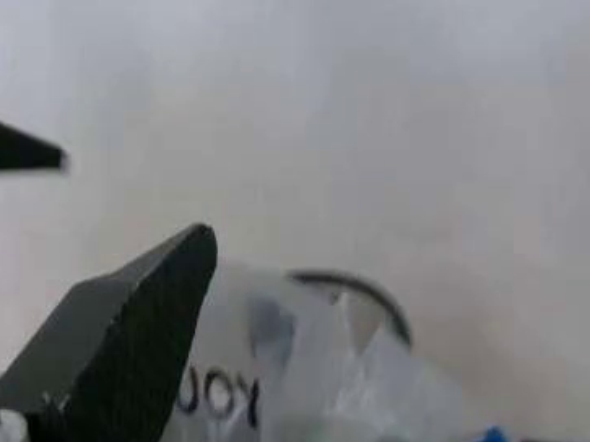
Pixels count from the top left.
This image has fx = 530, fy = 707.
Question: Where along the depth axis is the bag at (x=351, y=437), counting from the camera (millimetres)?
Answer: 239

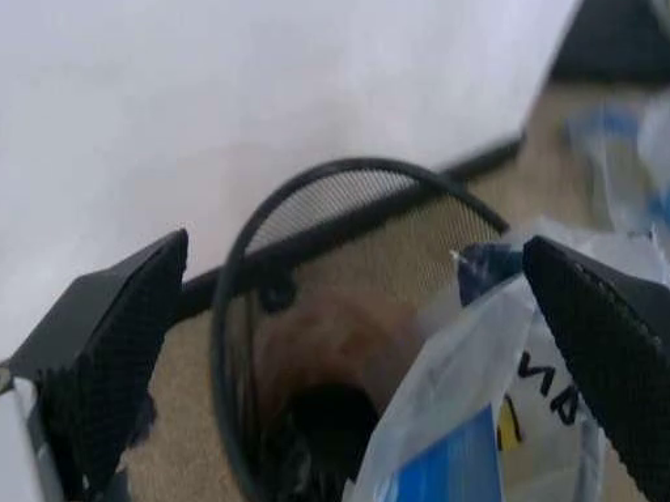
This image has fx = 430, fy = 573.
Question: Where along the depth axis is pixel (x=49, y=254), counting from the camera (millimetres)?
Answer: 384

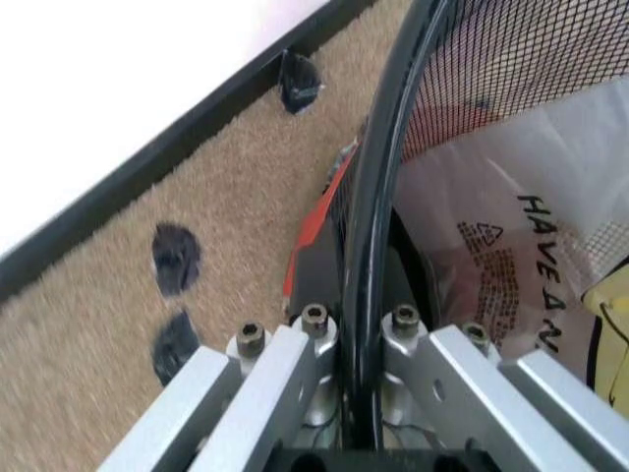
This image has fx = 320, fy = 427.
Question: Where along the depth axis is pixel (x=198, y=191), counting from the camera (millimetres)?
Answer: 360

